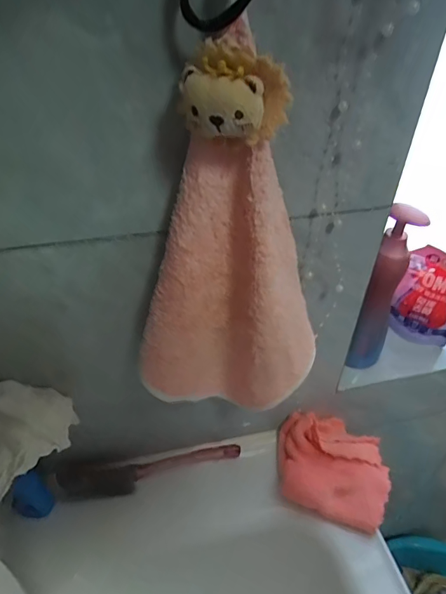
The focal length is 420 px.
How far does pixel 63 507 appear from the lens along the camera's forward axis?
522mm

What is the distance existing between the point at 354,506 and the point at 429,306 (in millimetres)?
291

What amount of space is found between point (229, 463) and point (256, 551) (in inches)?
4.24

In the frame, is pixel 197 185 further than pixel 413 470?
No

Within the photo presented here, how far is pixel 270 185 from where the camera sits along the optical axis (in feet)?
1.022

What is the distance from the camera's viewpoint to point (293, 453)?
0.561 metres

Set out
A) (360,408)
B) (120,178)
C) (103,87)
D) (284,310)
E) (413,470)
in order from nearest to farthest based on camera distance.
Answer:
1. (103,87)
2. (120,178)
3. (284,310)
4. (360,408)
5. (413,470)

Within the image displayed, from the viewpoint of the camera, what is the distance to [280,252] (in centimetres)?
35.6

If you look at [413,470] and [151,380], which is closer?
[151,380]

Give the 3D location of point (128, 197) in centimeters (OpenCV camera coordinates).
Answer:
(-7.3, -7.7, 32.5)

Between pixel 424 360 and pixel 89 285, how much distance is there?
503 mm

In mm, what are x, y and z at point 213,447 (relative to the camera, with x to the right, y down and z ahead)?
(-13, 206, 574)

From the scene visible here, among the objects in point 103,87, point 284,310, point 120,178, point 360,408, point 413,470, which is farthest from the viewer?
point 413,470

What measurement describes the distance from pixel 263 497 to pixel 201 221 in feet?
1.301

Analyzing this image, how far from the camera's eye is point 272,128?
10.68 inches

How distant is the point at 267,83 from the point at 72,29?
0.396 ft

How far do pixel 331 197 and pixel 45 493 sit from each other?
46.9 cm

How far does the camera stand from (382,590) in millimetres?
483

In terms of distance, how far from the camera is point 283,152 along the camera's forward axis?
339mm

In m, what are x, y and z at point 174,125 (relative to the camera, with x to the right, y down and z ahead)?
(-0.033, -0.116, 0.286)

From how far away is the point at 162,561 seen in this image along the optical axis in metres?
0.528

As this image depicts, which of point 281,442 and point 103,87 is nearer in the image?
point 103,87

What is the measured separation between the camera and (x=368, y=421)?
67.2 centimetres
